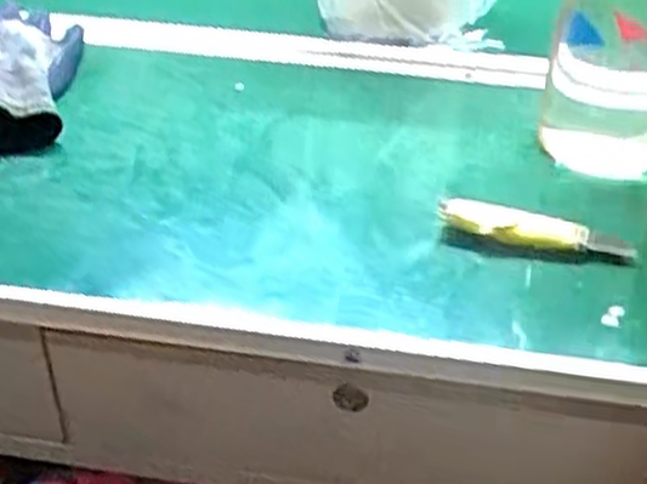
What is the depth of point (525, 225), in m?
0.535
